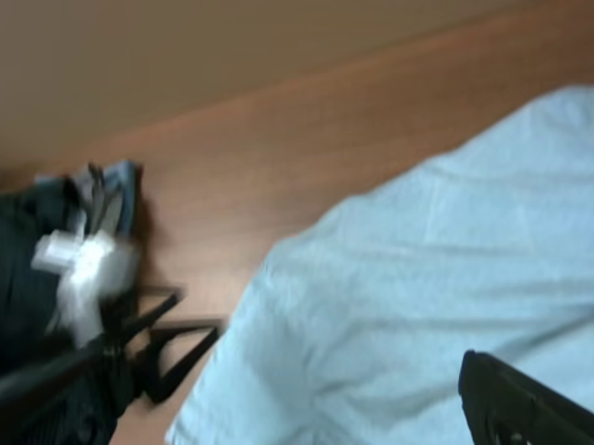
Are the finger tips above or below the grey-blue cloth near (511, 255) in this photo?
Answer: below
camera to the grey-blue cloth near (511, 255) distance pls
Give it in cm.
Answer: 38.3
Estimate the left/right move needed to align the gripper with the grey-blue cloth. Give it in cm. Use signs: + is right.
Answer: 20.7
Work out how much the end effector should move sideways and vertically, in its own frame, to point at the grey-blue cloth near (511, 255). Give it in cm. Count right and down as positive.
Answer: [20.7, 11.8]
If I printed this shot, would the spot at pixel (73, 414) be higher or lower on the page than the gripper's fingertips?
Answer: lower
